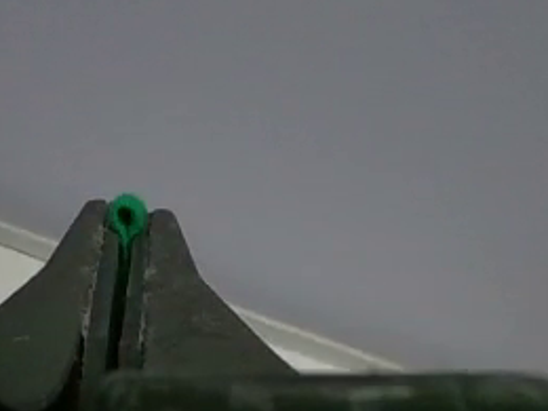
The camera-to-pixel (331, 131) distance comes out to 82.6 cm.
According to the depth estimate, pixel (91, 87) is 82.0 cm from the camera.
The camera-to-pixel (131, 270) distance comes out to 10.9 cm.
